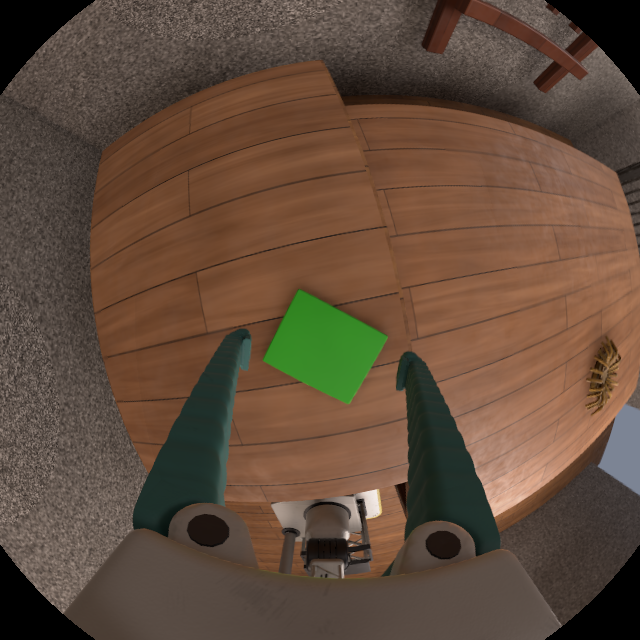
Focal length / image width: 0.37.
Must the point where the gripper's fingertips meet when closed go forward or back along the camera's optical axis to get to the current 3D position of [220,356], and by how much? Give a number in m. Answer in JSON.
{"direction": "back", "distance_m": 0.118}

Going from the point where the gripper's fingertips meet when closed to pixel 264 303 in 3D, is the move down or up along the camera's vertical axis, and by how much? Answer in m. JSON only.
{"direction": "up", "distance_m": 0.076}

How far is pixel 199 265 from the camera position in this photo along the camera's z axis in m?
0.36

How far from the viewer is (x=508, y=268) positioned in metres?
0.45

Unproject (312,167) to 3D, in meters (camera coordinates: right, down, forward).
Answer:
(-0.013, -0.263, 0.348)

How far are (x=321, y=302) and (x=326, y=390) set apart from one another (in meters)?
0.14

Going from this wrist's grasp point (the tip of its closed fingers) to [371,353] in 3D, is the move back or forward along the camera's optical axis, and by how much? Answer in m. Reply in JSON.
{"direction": "forward", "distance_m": 0.062}

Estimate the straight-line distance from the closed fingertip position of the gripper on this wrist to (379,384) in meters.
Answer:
0.13

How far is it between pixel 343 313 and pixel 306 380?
4.77 inches

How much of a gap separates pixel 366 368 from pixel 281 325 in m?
0.15

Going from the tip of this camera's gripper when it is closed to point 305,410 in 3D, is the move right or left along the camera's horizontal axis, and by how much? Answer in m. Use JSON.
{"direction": "left", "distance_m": 0.031}

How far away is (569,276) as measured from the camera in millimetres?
437

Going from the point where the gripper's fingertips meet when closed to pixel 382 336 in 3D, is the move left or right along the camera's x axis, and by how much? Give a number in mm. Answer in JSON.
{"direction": "right", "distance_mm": 91}

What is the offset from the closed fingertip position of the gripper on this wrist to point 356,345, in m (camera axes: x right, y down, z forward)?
(0.050, -0.010, 0.062)

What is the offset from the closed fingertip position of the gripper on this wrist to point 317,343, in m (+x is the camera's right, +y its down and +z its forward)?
(-0.010, -0.013, 0.063)

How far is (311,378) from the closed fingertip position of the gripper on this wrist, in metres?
0.08

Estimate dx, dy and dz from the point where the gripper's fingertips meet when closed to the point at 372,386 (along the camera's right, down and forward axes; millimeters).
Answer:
(81, 61, 74)

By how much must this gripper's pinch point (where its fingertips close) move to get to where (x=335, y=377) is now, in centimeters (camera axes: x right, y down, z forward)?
(1.8, 4.2, 6.6)

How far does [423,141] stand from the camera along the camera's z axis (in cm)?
42.8

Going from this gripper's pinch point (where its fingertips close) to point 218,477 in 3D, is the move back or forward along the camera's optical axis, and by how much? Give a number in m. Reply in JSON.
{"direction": "back", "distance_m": 0.241}
